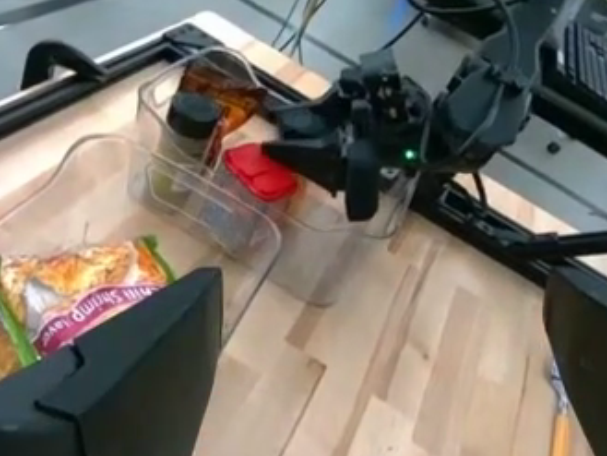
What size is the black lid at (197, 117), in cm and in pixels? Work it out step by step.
Real size ~ 4.1 cm
Opposite edges: (168, 109), (216, 122)
Apparent size = sqrt((216 - 168)**2 + (122 - 109)**2) = 50 px
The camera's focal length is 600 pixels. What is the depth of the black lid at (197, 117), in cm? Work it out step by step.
Distance from the camera = focal length * real size / apparent size = 600 * 4.1 / 50 = 49.2 cm
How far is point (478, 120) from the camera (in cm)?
49.1
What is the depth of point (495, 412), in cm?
54.6
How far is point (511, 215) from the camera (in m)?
0.809
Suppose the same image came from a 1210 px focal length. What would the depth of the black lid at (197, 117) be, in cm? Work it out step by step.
Distance from the camera = focal length * real size / apparent size = 1210 * 4.1 / 50 = 99.2 cm
